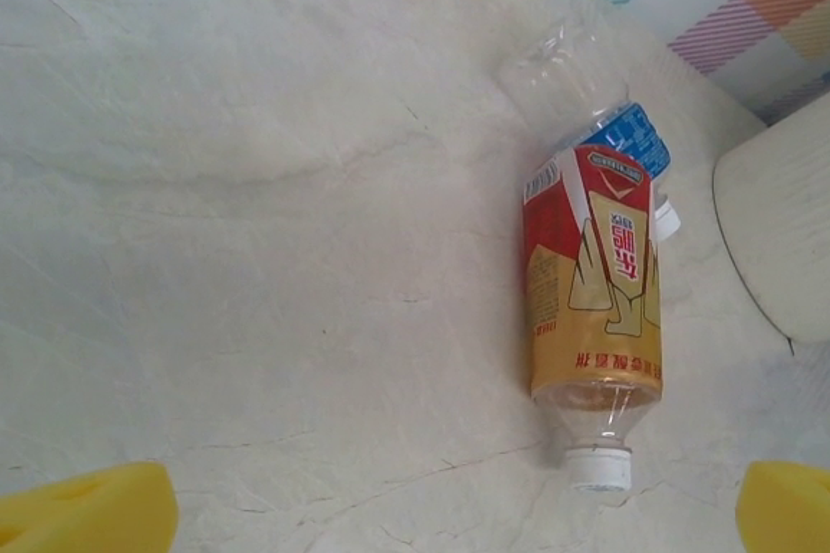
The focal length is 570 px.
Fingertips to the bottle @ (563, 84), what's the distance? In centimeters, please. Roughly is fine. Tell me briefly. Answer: roughly 32 centimetres
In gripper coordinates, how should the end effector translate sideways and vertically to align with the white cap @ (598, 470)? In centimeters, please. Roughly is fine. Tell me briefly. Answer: Move the gripper 7 centimetres right and 12 centimetres down.
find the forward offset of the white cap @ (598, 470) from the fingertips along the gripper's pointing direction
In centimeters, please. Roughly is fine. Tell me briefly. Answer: The white cap @ (598, 470): 12 centimetres.
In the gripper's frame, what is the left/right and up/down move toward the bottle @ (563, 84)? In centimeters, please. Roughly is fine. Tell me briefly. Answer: You'd move 7 centimetres right and 3 centimetres up.
